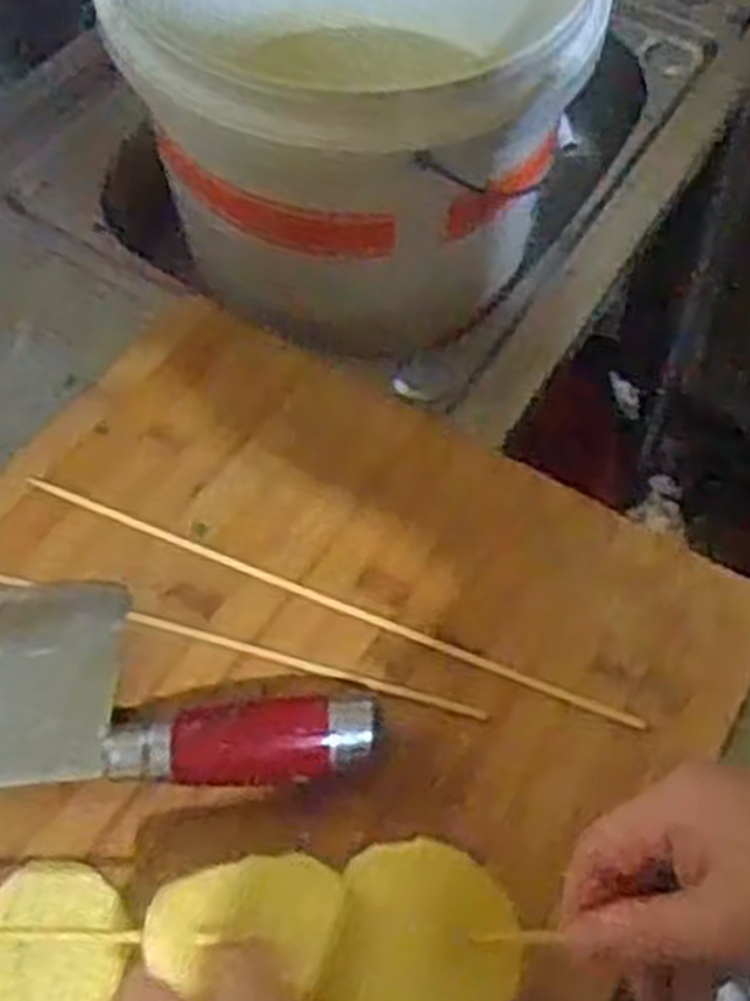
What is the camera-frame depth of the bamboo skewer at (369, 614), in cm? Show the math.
Opposite edges: (26, 482), (646, 731)
Real span across the line of sight: about 30.2 cm
Span in pixels = sqrt((646 - 26)^2 + (731 - 482)^2) = 668 px
Focal length: about 1180 px
Distance = focal length * real span / span in pixels = 1180 * 30.2 / 668 = 53.3 cm
